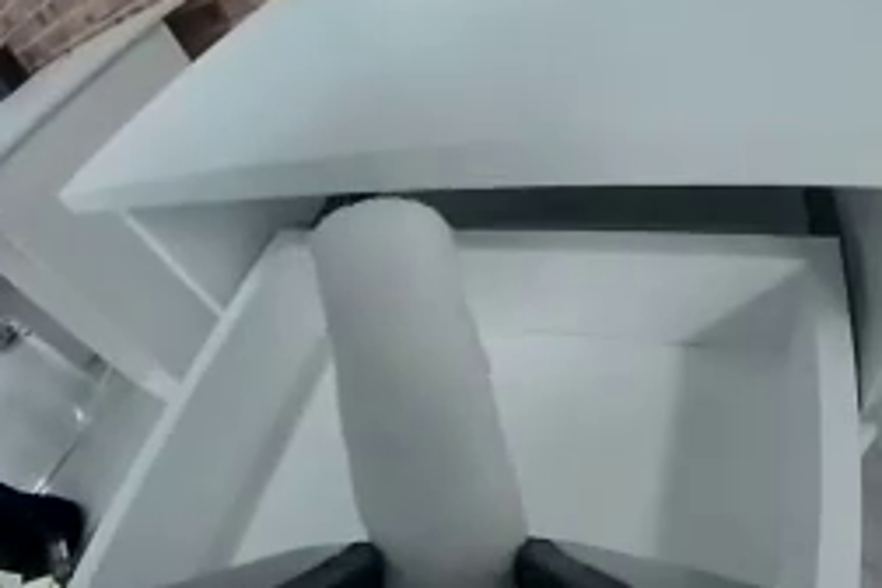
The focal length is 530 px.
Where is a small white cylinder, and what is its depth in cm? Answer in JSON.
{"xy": [404, 393], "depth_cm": 10.7}
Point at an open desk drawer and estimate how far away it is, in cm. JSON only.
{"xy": [698, 446], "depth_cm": 25.0}
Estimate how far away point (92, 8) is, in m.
0.983
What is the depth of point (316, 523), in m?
0.293
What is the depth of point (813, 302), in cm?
19.9
